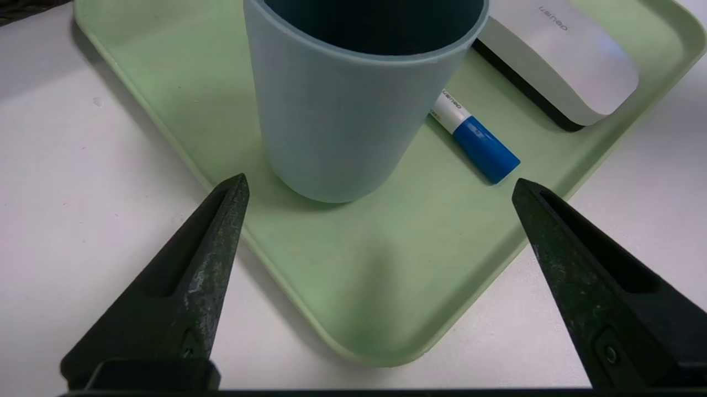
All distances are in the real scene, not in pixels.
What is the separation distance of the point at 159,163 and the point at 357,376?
0.458 feet

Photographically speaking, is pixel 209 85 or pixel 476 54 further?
pixel 476 54

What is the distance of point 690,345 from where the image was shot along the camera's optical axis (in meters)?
0.065

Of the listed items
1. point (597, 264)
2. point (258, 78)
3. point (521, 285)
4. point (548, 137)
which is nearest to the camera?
point (597, 264)

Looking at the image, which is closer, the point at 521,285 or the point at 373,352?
the point at 373,352

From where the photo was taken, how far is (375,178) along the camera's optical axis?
15.7 cm

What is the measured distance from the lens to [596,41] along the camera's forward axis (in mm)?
220

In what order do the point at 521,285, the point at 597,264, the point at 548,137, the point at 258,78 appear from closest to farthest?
1. the point at 597,264
2. the point at 258,78
3. the point at 521,285
4. the point at 548,137

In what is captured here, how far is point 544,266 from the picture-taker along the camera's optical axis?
0.105m

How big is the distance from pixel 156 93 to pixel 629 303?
8.56 inches

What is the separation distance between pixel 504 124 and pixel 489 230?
2.90 inches

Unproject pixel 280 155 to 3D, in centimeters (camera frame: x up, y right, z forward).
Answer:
(1.9, -3.0, 14.9)

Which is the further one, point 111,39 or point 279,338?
point 111,39

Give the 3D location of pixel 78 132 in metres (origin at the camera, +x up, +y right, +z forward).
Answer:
(0.035, -0.139, 0.178)

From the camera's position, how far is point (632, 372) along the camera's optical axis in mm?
72

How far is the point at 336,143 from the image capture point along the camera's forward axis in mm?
123

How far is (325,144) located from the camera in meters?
0.125

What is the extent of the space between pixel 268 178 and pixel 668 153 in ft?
0.854

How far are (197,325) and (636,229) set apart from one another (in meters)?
0.238

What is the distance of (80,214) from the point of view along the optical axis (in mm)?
163

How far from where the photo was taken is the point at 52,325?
14.4 centimetres

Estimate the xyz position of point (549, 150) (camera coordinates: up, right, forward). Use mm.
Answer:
(31, 121, 218)
